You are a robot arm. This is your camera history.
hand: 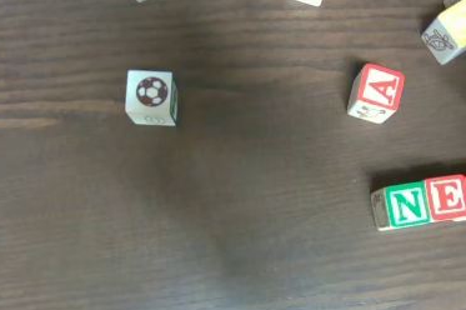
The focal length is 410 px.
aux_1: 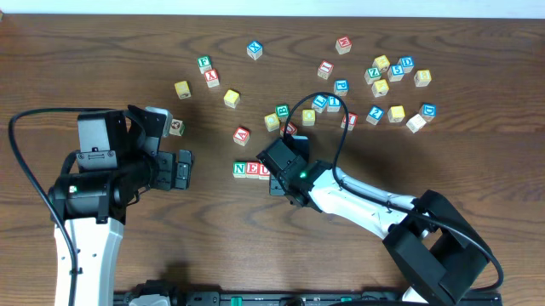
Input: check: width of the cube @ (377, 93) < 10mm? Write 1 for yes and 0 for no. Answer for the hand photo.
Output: 0
